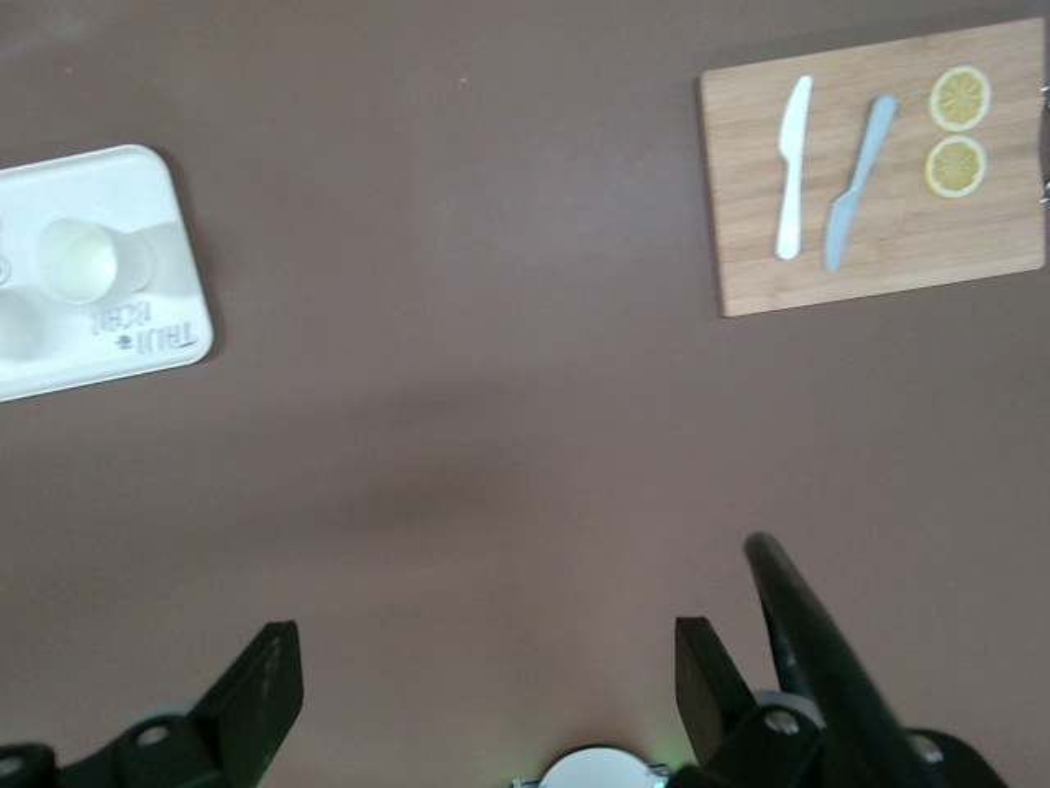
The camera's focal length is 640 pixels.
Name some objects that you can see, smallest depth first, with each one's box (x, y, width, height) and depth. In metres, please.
1. white plastic knife: [825, 94, 72, 179], 0.609 m
2. lemon slice: [930, 66, 61, 67], 0.611 m
3. white plastic knife: [776, 76, 38, 183], 0.614 m
4. lemon slice: [925, 135, 63, 64], 0.623 m
5. wooden cutting board: [699, 18, 346, 297], 0.635 m
6. white cup: [36, 218, 120, 86], 0.642 m
7. white tray: [0, 144, 213, 257], 0.659 m

